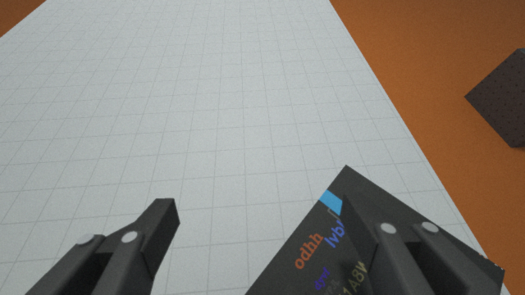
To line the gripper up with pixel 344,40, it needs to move 17 cm right.
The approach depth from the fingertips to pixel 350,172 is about 4 cm.
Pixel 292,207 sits 12 cm from the gripper's fingertips.
